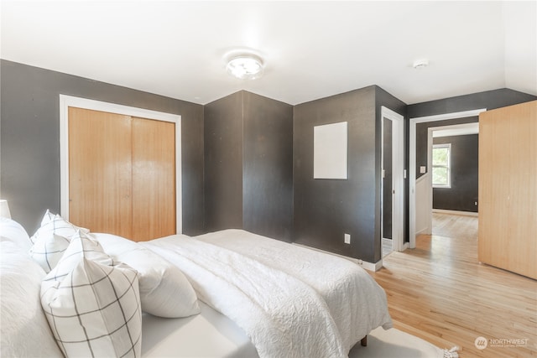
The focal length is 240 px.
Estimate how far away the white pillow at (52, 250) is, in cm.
112.7
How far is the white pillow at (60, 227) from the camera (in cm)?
138.4
